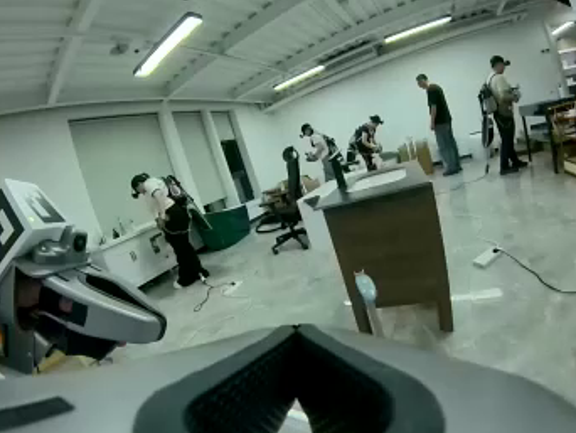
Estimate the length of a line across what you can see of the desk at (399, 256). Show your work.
Physical size: about 44.1 cm
Endpoints: (341, 269), (443, 247)
Apparent size = sqrt((443 - 341)^2 + (269 - 247)^2) = 104 px
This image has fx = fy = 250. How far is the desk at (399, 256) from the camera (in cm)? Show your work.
Depth = focal length * physical size / apparent size = 250 * 44.1 / 104 = 106.0 cm
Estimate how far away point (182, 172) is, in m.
3.83
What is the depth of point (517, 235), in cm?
150.2
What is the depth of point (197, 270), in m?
2.61
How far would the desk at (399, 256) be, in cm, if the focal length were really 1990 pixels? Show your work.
Depth = focal length * physical size / apparent size = 1990 * 44.1 / 104 = 843.8 cm
